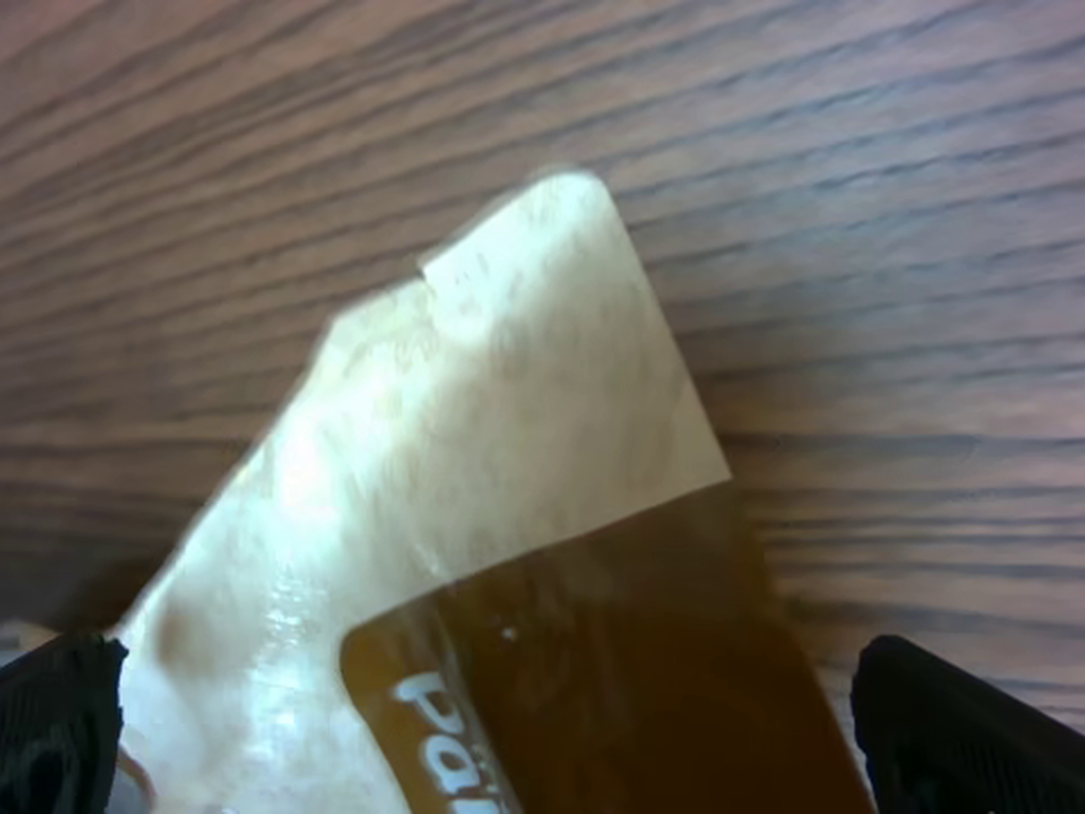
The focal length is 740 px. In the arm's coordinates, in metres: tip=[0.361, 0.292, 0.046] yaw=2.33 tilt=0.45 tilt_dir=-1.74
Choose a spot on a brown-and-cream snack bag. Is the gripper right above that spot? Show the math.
Brown-and-cream snack bag: pixel (453, 625)
Spot straight below the gripper: (578, 562)
Offset right in the image ~ -0.025 m
Offset up in the image ~ -0.015 m
Image right, in the arm's axes = (cos(yaw), sin(yaw)) = (cos(2.33), sin(2.33)) = (-0.688, 0.725)
Image up, in the arm's axes = (-sin(yaw), cos(yaw)) = (-0.725, -0.688)
Move = offset right * image right + offset up * image up = -0.025 * (-0.688, 0.725) + (-0.015) * (-0.725, -0.688) = (0.028, -0.008) m
Target = tip + move = (0.361, 0.292) + (0.028, -0.008) = (0.389, 0.284) m
Distance to move = sqrt(0.028**2 + (-0.008)**2) = 0.029 m
Lined up (within 0.02 m)? 0.029 >= 0.02, so no
